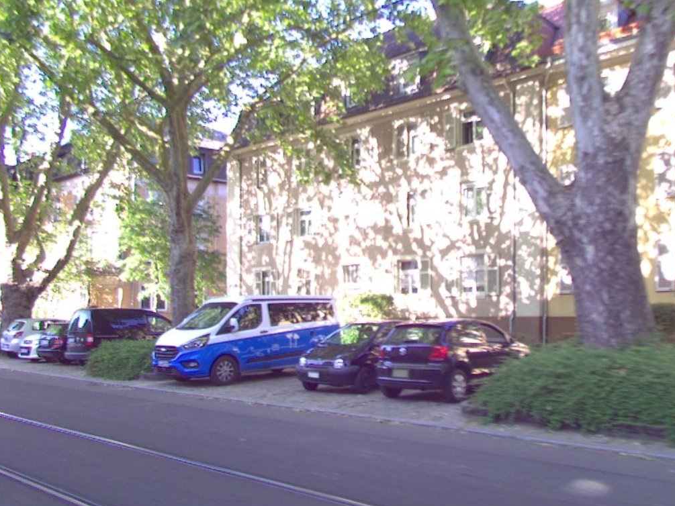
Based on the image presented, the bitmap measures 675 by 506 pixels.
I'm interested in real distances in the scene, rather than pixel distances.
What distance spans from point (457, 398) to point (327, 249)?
69.2ft

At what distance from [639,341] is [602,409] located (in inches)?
64.4

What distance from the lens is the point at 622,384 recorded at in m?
8.38

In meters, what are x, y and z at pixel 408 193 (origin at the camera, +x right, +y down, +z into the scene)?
(3.06, -2.45, 28.80)

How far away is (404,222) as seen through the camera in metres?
28.7

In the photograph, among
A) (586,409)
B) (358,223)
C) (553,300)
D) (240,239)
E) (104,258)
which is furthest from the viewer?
(104,258)

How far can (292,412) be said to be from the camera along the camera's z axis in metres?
11.6

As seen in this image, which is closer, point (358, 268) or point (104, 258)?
point (358, 268)

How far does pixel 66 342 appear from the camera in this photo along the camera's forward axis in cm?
2092

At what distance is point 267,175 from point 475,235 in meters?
13.6

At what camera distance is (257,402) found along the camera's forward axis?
12.6 meters

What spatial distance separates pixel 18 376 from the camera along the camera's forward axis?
20.8 meters

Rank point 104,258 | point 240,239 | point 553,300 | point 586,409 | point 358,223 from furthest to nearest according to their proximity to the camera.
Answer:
point 104,258 → point 240,239 → point 358,223 → point 553,300 → point 586,409

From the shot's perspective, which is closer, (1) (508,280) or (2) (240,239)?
(1) (508,280)

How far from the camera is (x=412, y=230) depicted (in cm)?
2826

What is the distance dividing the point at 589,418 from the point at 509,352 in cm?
230

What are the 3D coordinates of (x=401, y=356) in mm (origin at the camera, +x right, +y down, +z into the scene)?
(1132, 1754, 11606)

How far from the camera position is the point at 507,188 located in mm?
25090

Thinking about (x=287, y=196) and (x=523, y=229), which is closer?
(x=523, y=229)

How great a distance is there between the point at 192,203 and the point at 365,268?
480 inches

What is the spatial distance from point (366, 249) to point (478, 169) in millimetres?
6605

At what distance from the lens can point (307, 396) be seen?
1296 centimetres

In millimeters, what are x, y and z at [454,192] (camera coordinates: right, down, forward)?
(4732, -2352, 26833)
